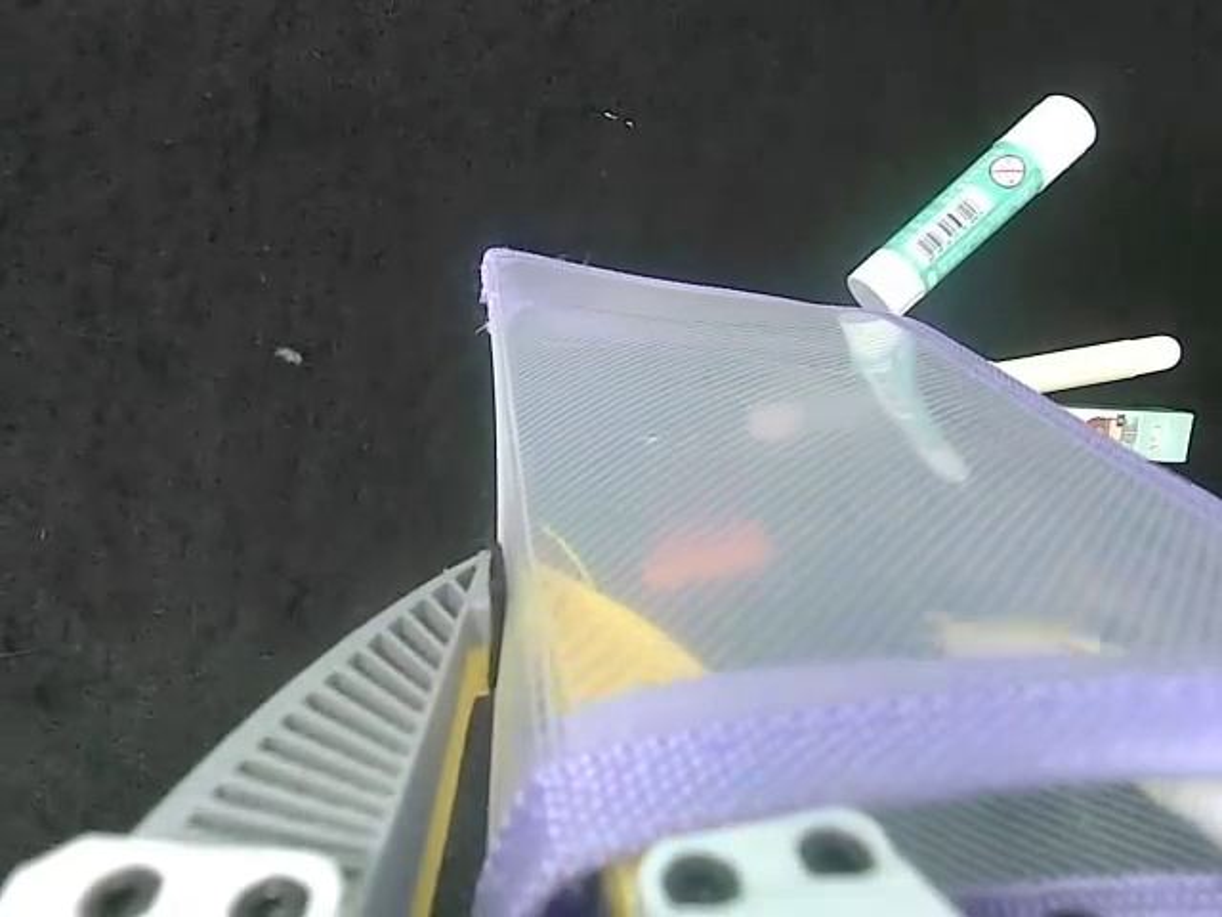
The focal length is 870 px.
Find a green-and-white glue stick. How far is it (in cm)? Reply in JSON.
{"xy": [974, 209], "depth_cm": 26.6}
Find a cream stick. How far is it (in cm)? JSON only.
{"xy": [1089, 362], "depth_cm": 27.6}
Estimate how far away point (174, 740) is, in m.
0.28
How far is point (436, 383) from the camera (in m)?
0.27
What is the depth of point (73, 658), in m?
0.27
